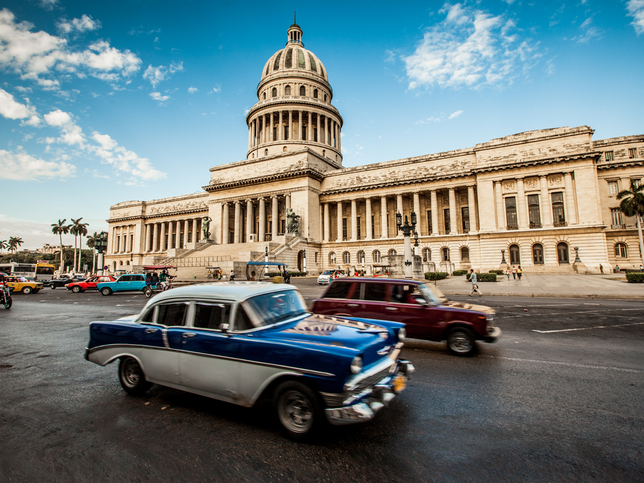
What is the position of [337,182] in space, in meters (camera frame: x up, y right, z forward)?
(8.94, 2.26, 50.46)

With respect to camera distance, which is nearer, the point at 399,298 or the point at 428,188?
the point at 399,298

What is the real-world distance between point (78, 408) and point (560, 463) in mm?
5575

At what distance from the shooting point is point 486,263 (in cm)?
3914

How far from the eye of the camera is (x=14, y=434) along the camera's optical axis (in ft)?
11.9

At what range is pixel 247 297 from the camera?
423cm

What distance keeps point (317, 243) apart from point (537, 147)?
95.6 ft

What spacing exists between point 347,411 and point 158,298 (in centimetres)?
324

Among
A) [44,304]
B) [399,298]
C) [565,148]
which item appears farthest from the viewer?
[565,148]

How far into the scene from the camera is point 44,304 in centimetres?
1797

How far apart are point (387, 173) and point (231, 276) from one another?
93.2 ft

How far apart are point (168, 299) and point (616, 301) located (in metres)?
19.6

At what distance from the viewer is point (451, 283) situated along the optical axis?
89.8 feet

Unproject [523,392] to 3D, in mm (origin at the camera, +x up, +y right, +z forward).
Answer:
(-2200, 2933, 4924)

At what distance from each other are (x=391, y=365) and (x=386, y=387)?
0.31m

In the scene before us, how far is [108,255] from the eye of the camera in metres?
72.4

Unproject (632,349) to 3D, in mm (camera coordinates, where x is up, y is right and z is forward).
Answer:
(-2325, 6685, 7347)

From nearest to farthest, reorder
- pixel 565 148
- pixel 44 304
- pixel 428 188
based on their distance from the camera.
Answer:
pixel 44 304, pixel 565 148, pixel 428 188

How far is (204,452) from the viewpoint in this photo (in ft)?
10.8

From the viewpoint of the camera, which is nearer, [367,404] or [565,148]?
[367,404]

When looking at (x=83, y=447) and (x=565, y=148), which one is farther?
(x=565, y=148)

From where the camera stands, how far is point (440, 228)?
45687 millimetres

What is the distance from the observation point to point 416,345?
806 cm
